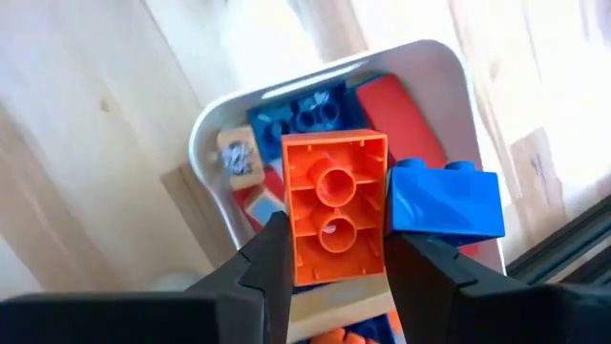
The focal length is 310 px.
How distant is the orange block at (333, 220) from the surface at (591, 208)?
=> 13.8 inches
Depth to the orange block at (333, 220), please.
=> 4.0 inches
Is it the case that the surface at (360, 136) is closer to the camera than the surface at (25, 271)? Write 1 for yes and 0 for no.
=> 1
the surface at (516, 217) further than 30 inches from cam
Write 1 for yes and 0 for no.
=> 0
